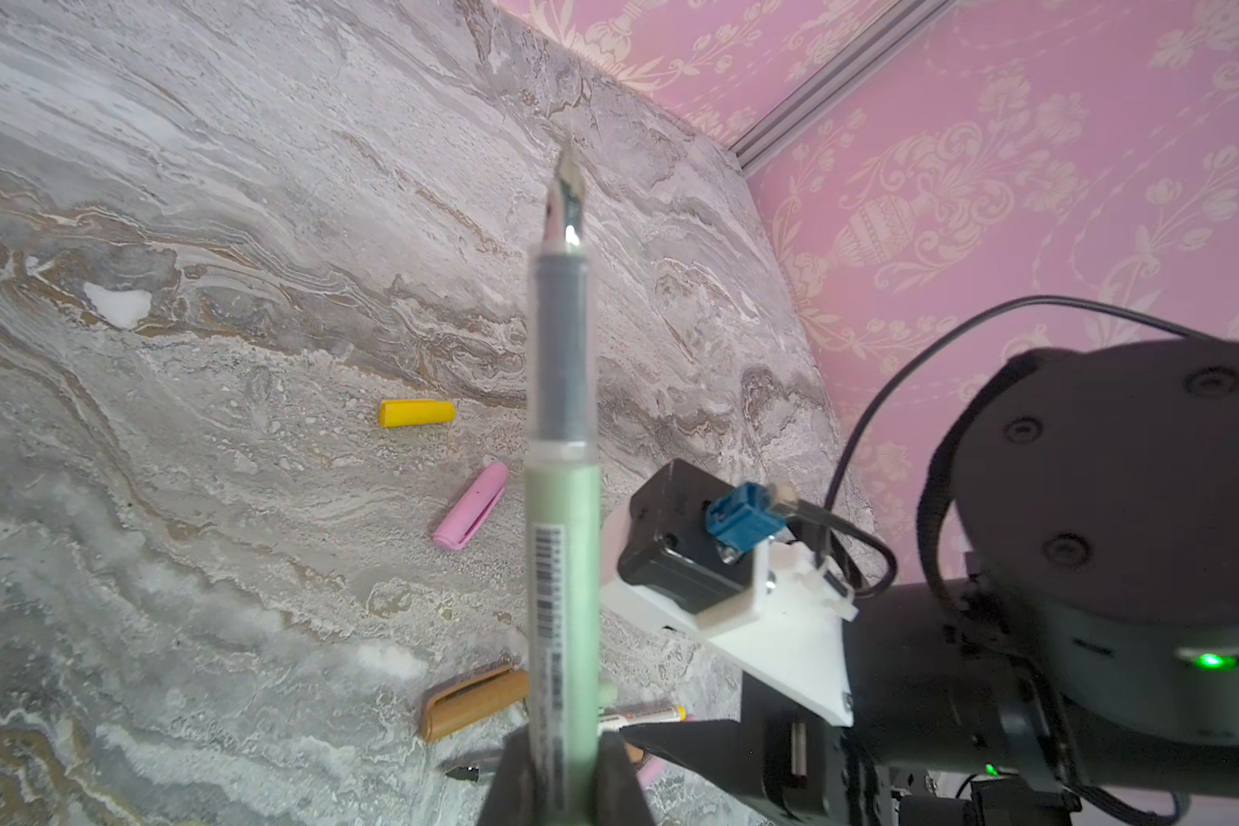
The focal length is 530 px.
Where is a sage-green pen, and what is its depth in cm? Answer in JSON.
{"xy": [561, 472], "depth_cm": 7.6}
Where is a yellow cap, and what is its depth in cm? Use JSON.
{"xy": [399, 411], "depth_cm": 26.9}
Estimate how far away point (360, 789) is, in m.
0.22
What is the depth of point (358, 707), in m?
0.23
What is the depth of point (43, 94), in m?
0.22
